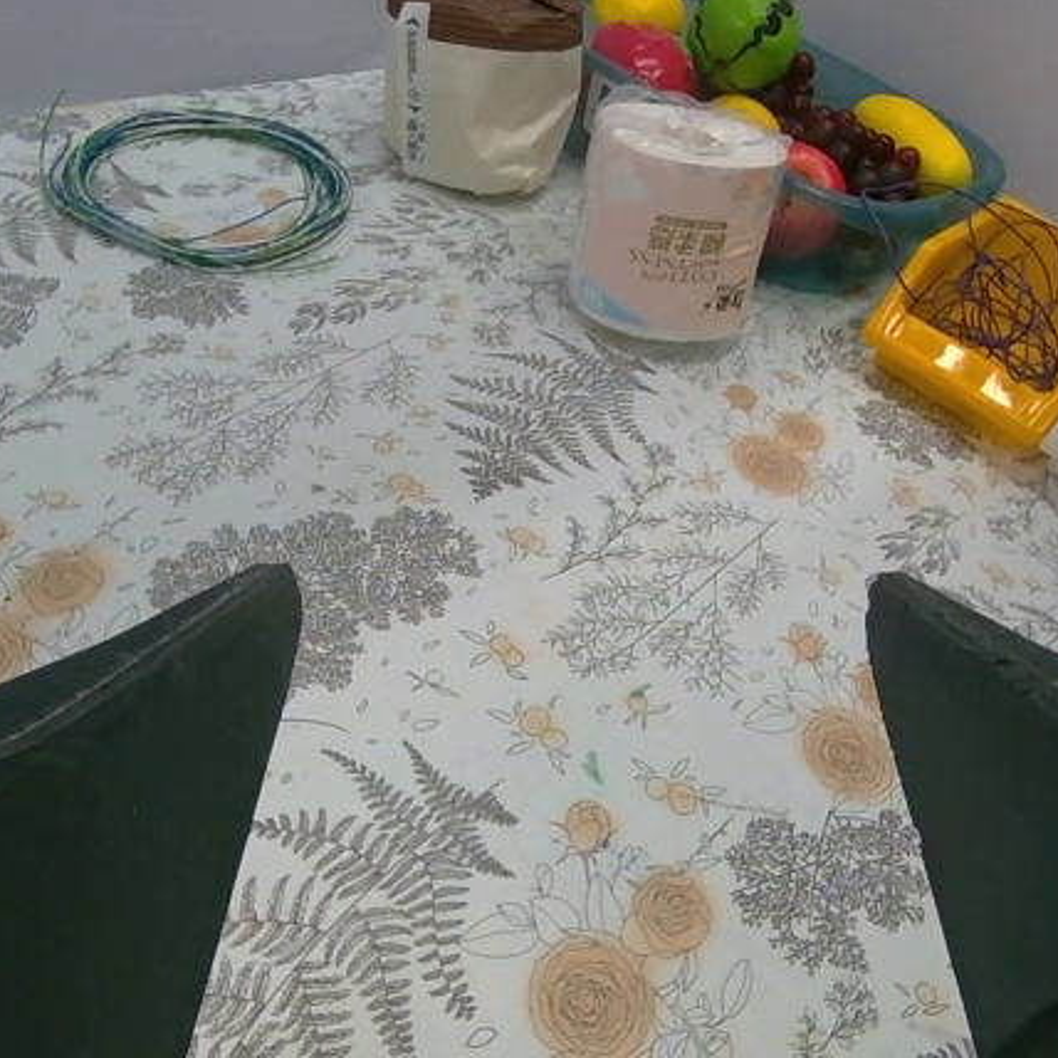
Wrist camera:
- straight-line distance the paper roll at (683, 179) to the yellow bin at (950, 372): 20.0 cm
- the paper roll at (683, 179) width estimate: 10.2 cm
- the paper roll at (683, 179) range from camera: 49.5 cm
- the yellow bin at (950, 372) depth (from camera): 56.7 cm
